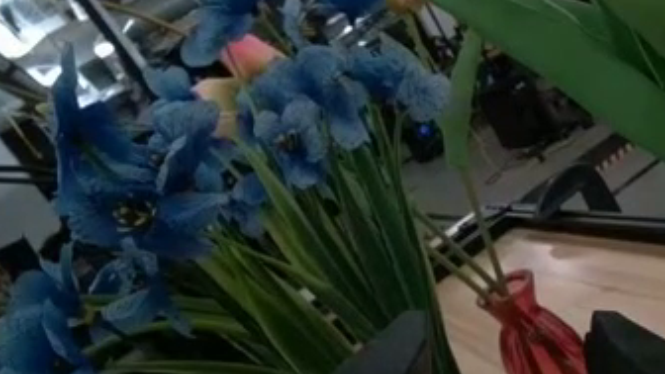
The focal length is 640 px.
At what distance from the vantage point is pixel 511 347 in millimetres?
361

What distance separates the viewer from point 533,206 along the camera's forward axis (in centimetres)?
76.4

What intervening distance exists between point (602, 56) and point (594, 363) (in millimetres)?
89

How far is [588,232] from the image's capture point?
0.633 m

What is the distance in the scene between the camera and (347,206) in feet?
0.705

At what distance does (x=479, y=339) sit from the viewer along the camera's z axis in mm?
569

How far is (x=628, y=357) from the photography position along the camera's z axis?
7.9cm

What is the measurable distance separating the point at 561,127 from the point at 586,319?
471.9 centimetres

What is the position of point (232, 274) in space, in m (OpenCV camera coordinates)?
(-0.029, 0.027, 0.205)

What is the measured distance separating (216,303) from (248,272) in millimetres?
14

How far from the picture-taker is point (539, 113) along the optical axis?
498.4 centimetres

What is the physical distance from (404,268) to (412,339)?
0.414 ft

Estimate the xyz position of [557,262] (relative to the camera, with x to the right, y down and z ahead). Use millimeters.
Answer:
(226, 75, 620)

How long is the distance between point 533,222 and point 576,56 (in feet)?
2.003

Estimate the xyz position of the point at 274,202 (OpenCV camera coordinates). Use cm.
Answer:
(-1.7, 0.5, 21.2)

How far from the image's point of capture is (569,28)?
15.7 cm

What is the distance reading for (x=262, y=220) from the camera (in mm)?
210
